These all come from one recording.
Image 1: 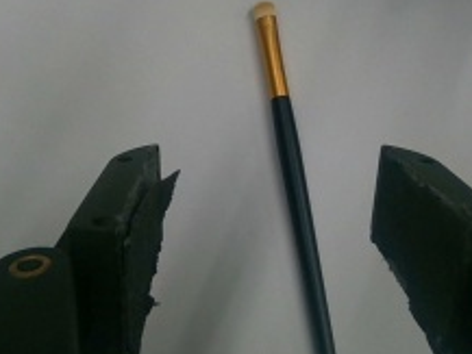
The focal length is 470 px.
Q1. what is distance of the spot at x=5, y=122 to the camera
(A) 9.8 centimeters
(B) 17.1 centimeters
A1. (B) 17.1 centimeters

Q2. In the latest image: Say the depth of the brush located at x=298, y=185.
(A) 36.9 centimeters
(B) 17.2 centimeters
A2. (B) 17.2 centimeters

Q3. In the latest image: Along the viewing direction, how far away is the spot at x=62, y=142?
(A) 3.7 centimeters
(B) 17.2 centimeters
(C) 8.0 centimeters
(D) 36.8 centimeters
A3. (B) 17.2 centimeters

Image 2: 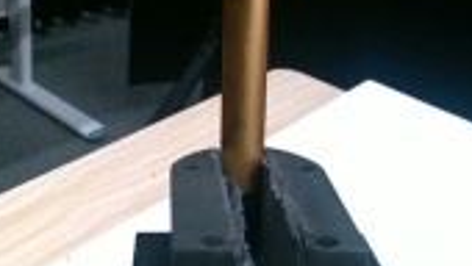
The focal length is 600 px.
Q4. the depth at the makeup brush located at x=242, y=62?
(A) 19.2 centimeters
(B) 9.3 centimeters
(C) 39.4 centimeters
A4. (B) 9.3 centimeters

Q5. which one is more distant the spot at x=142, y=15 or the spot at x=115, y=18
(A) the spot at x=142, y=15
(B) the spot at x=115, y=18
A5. (B) the spot at x=115, y=18

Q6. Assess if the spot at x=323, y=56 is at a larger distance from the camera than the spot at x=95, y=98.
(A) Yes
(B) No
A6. (B) No

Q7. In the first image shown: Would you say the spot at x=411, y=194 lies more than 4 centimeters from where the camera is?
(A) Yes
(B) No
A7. (A) Yes

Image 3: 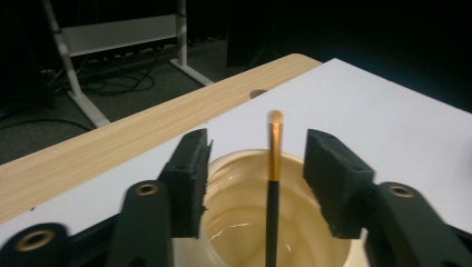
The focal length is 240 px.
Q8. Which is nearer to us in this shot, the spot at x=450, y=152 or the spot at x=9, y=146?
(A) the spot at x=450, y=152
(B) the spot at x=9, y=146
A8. (A) the spot at x=450, y=152

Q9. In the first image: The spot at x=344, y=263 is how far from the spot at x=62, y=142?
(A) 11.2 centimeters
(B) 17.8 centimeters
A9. (A) 11.2 centimeters

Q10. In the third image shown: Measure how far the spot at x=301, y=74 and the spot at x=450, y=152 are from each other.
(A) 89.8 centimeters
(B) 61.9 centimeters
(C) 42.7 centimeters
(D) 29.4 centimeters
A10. (D) 29.4 centimeters

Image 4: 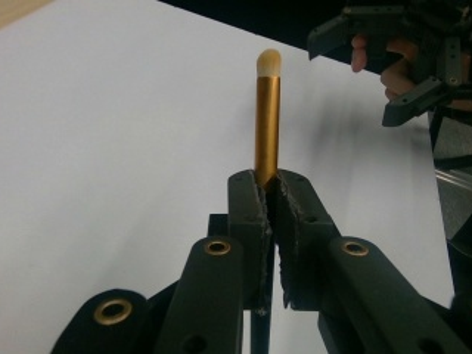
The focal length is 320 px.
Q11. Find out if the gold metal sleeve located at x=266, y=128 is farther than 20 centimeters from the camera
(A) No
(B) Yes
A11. (A) No

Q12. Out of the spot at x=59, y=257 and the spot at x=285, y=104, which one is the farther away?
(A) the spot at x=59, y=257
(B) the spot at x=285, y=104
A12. (B) the spot at x=285, y=104

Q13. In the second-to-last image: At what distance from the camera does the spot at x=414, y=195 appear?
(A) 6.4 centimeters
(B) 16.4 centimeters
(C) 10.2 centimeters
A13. (A) 6.4 centimeters

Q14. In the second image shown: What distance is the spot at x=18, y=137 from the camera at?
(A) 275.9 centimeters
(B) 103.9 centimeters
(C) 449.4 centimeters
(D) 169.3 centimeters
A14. (D) 169.3 centimeters

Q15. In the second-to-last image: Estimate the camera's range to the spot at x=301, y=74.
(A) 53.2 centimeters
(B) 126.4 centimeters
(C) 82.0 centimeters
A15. (A) 53.2 centimeters

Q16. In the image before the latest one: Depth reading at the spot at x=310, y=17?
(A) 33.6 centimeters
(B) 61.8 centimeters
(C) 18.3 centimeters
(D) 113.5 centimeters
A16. (D) 113.5 centimeters

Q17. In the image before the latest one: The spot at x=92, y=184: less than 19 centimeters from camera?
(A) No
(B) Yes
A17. (A) No

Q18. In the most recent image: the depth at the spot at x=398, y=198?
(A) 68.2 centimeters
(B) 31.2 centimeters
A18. (B) 31.2 centimeters

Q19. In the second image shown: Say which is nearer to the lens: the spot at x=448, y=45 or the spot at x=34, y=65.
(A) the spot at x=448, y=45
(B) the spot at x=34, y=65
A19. (A) the spot at x=448, y=45

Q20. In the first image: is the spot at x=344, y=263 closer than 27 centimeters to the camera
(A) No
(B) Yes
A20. (B) Yes

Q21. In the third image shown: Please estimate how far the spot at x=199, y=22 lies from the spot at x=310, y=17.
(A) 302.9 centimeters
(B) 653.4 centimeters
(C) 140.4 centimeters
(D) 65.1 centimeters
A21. (C) 140.4 centimeters

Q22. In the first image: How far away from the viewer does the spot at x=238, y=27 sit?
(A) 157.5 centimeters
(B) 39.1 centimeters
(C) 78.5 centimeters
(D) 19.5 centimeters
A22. (D) 19.5 centimeters

